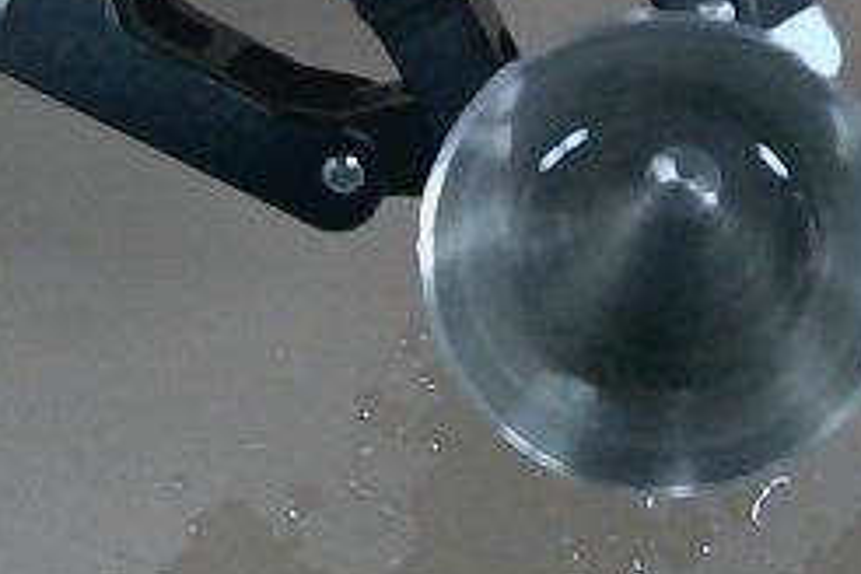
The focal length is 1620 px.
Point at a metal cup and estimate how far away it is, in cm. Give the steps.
Position in the image: (666, 246)
Endpoints: (607, 25), (722, 483)
Size in the image = √((722 − 607)² + (483 − 25)²) = 472 px
Real size ≈ 5.0 cm
Distance from the camera = focal length × real size ÷ size in the image = 1620 × 5.0 ÷ 472 = 17.2 cm
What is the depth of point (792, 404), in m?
0.173
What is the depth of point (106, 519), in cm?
37.9
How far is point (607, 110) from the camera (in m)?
0.180
